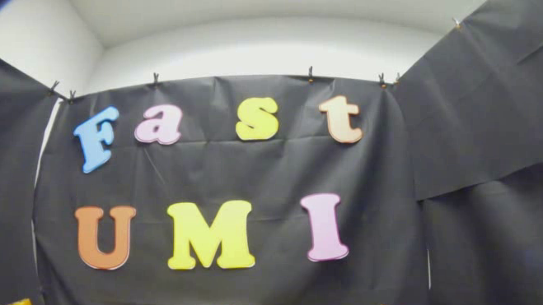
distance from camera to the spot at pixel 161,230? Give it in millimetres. 1013mm.
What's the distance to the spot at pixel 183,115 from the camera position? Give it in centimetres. 131.6cm.
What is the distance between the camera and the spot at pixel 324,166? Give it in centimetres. 118.2cm.
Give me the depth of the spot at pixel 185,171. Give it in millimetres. 1174mm.
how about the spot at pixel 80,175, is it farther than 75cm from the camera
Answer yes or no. Yes.
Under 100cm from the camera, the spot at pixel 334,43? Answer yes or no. No.
